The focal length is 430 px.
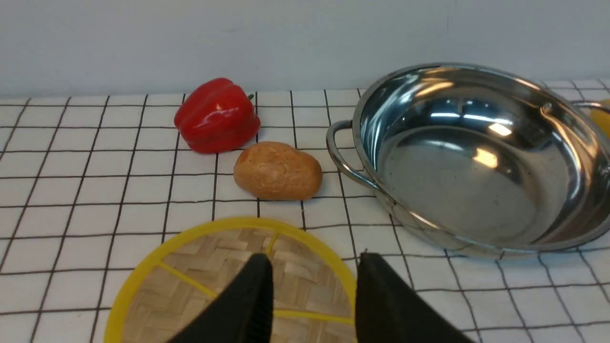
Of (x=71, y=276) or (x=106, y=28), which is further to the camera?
(x=106, y=28)

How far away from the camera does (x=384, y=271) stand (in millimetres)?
103

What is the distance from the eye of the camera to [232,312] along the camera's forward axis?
83mm

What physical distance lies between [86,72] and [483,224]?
502 millimetres

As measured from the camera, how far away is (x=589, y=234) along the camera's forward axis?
369 millimetres

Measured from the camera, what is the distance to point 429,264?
422mm

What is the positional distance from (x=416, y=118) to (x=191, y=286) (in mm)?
334

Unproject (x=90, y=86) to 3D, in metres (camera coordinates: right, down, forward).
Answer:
(-0.277, -0.116, 0.553)

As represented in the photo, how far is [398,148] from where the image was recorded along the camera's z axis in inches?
20.55

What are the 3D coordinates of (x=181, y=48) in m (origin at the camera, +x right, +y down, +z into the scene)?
(-0.154, -0.158, 0.531)

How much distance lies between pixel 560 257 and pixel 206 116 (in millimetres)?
396

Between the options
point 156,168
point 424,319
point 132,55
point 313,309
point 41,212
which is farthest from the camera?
point 132,55

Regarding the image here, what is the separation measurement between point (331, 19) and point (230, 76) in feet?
0.494

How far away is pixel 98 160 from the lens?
483 mm

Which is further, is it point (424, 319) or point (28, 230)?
point (28, 230)

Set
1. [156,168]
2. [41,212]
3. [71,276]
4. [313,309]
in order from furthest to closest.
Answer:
[156,168] > [41,212] > [71,276] > [313,309]

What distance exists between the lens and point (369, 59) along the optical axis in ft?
1.902

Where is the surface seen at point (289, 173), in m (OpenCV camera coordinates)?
(-0.017, -0.004, 0.426)

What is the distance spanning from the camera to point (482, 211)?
0.472 meters

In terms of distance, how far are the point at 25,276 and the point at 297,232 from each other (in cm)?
24.8

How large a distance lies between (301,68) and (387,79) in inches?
5.04

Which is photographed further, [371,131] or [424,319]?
[371,131]

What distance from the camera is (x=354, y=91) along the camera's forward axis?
59.8cm
